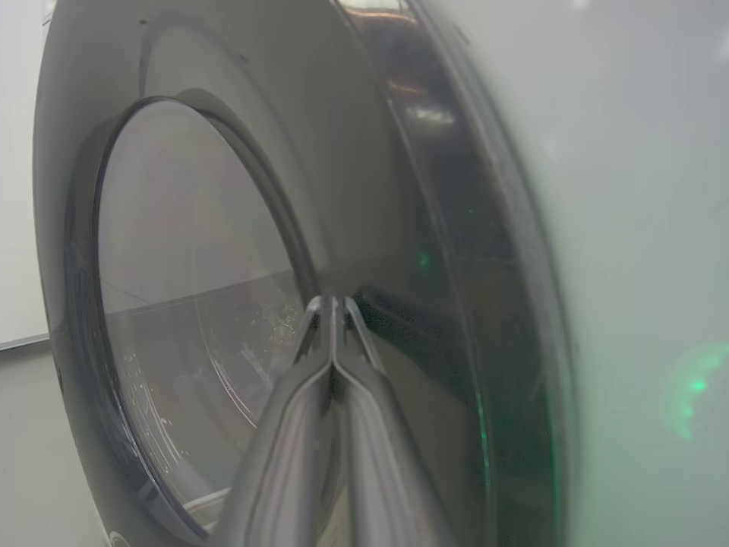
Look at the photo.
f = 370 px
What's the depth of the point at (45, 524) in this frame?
Roughly 51.4 cm.

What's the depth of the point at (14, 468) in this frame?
Roughly 60.6 cm.

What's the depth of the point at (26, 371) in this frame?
Roughly 93.4 cm.

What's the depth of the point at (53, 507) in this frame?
Roughly 54.7 cm.

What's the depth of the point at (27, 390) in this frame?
Roughly 85.3 cm.

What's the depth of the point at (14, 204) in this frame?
Roughly 90.0 cm.

